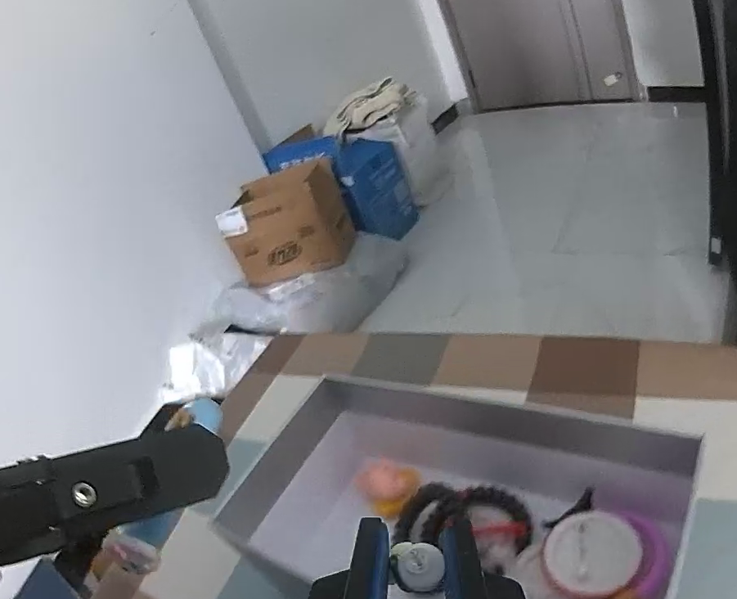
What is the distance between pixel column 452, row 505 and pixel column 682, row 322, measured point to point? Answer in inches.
~33.5 inches.

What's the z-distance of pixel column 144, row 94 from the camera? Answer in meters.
~1.063 meters.

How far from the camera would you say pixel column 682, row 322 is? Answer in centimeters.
~83.4 centimeters.

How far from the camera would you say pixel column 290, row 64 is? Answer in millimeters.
~1514 millimeters.

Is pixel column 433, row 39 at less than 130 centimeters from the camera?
No.

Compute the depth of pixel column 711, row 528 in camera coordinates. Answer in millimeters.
~165 millimeters.

